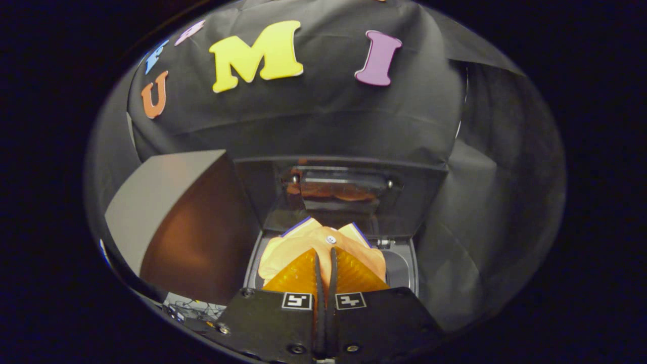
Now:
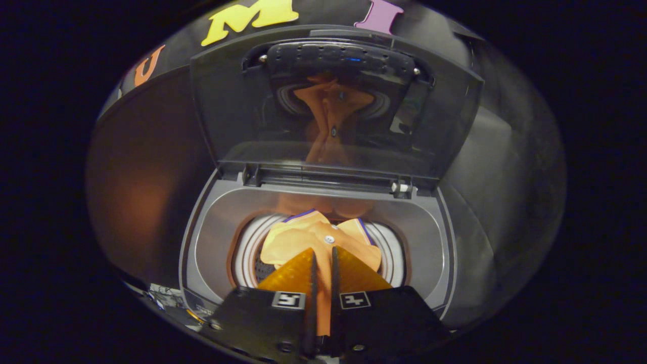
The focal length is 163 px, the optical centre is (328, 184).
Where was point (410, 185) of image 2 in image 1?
[389, 240]
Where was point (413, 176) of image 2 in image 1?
[392, 235]
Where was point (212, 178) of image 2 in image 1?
[260, 237]
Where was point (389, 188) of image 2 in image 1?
[375, 242]
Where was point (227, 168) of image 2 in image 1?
[269, 231]
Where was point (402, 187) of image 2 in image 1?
[384, 242]
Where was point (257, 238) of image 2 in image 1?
hidden
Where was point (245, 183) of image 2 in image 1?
hidden
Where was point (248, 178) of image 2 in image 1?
hidden
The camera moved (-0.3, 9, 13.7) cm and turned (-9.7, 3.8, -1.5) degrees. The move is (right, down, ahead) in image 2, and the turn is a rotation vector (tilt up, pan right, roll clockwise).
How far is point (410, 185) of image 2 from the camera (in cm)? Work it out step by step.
In image 1: (389, 240)
Lens distortion: too large to triangulate
Depth ~ 22.4 cm
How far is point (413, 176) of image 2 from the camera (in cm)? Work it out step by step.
In image 1: (392, 235)
Lens distortion: too large to triangulate
Depth ~ 22.7 cm
